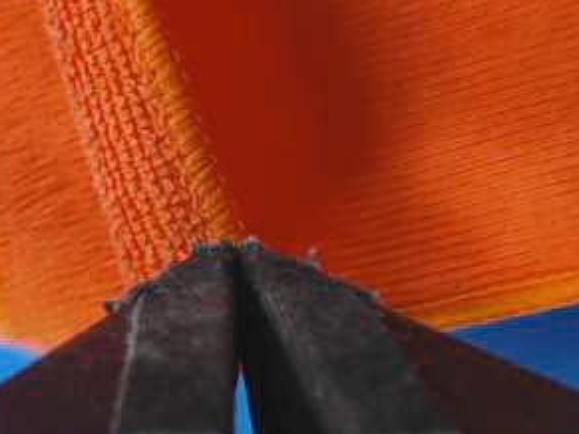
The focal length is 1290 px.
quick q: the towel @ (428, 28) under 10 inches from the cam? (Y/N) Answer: Y
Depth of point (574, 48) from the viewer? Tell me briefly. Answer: Maybe 8.1 inches.
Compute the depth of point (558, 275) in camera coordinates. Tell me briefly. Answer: Close to 7.8 inches.
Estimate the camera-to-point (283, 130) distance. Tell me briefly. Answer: The depth is 8.3 inches.
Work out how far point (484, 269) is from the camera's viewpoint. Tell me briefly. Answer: 7.9 inches from the camera.
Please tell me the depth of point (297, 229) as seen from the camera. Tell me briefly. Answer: Point (297, 229) sits about 8.2 inches away.
